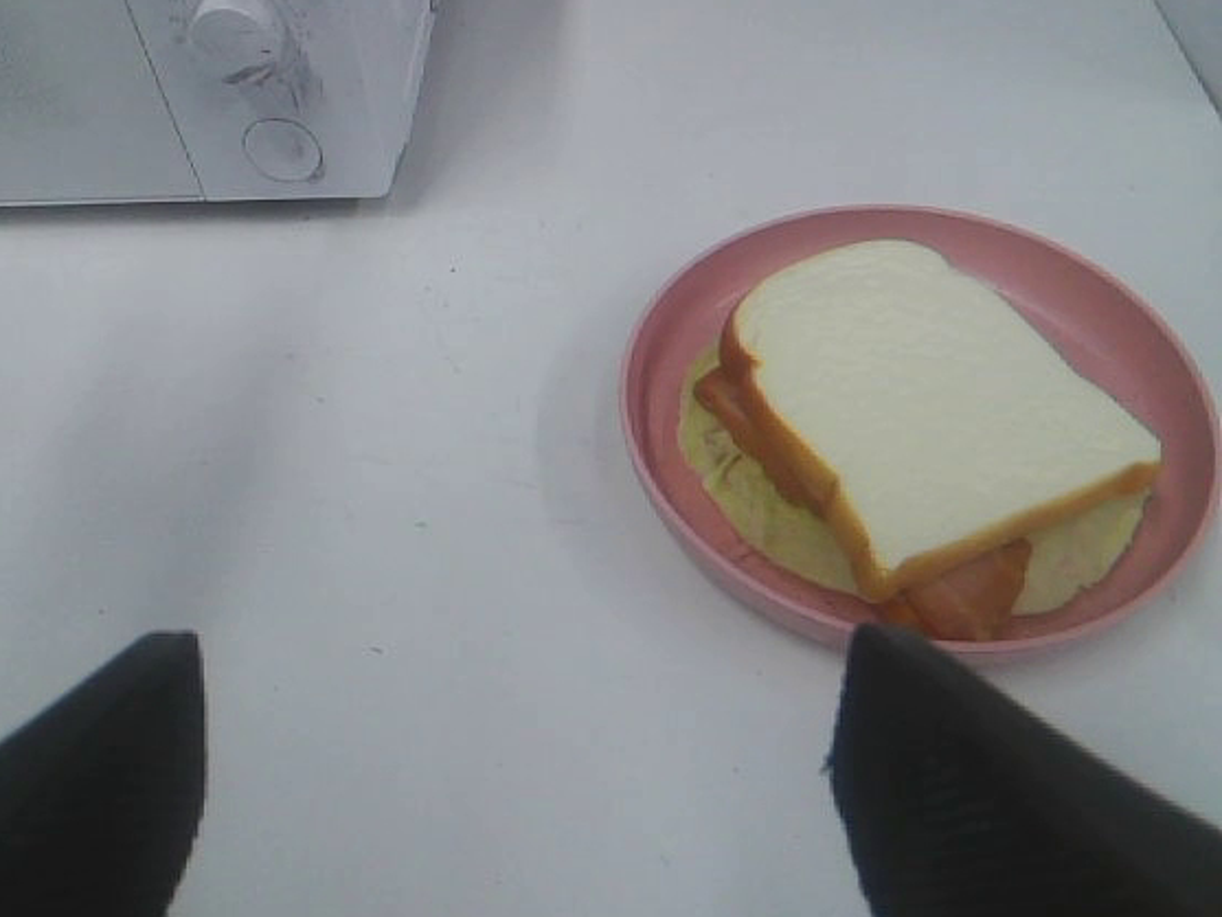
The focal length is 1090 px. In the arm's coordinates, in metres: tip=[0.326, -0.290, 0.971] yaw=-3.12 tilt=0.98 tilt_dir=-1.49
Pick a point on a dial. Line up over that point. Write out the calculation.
Dial: pixel (235, 29)
Spot straight below the gripper: below the image
Error right in the image: about -0.122 m
Error up in the image: about 0.345 m
Image right, in the arm's axes = (cos(yaw), sin(yaw)) = (cos(-3.12), sin(-3.12)) = (-1.000, -0.022)
Image up, in the arm's axes = (-sin(yaw), cos(yaw)) = (0.022, -1.000)
Move = error right * image right + error up * image up = -0.122 * (-1.000, -0.022) + 0.345 * (0.022, -1.000) = (0.130, -0.342) m
Target = tip + move = (0.326, -0.290) + (0.130, -0.342) = (0.456, -0.632) m
Length of the move = sqrt(0.130^2 + (-0.342)^2) = 0.366 m
Lined up to begin with (within 0.02 m)? 0.366 >= 0.02, so no
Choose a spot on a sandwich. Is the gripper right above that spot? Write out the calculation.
Sandwich: pixel (924, 411)
Spot straight below the gripper: below the image
Error right in the image: about 0.125 m
Error up in the image: about 0.174 m
Image right, in the arm's axes = (cos(yaw), sin(yaw)) = (cos(-3.12), sin(-3.12)) = (-1.000, -0.022)
Image up, in the arm's axes = (-sin(yaw), cos(yaw)) = (0.022, -1.000)
Move = error right * image right + error up * image up = 0.125 * (-1.000, -0.022) + 0.174 * (0.022, -1.000) = (-0.121, -0.177) m
Target = tip + move = (0.326, -0.290) + (-0.121, -0.177) = (0.205, -0.467) m
Length of the move = sqrt((-0.121)^2 + (-0.177)^2) = 0.214 m
Lined up (within 0.02 m)? 0.214 >= 0.02, so no
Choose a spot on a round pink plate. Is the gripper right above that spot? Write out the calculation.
Round pink plate: pixel (674, 356)
Spot straight below the gripper: below the image
Error right in the image: about 0.048 m
Error up in the image: about 0.237 m
Image right, in the arm's axes = (cos(yaw), sin(yaw)) = (cos(-3.12), sin(-3.12)) = (-1.000, -0.022)
Image up, in the arm's axes = (-sin(yaw), cos(yaw)) = (0.022, -1.000)
Move = error right * image right + error up * image up = 0.048 * (-1.000, -0.022) + 0.237 * (0.022, -1.000) = (-0.043, -0.238) m
Target = tip + move = (0.326, -0.290) + (-0.043, -0.238) = (0.283, -0.528) m
Length of the move = sqrt((-0.043)^2 + (-0.238)^2) = 0.242 m
Lined up (within 0.02 m)? 0.242 >= 0.02, so no
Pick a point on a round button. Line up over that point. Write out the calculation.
Round button: pixel (281, 150)
Spot straight below the gripper: below the image
Error right in the image: about -0.122 m
Error up in the image: about 0.357 m
Image right, in the arm's axes = (cos(yaw), sin(yaw)) = (cos(-3.12), sin(-3.12)) = (-1.000, -0.022)
Image up, in the arm's axes = (-sin(yaw), cos(yaw)) = (0.022, -1.000)
Move = error right * image right + error up * image up = -0.122 * (-1.000, -0.022) + 0.357 * (0.022, -1.000) = (0.130, -0.354) m
Target = tip + move = (0.326, -0.290) + (0.130, -0.354) = (0.456, -0.644) m
Length of the move = sqrt(0.130^2 + (-0.354)^2) = 0.377 m
Lined up to begin with (within 0.02 m)? 0.377 >= 0.02, so no
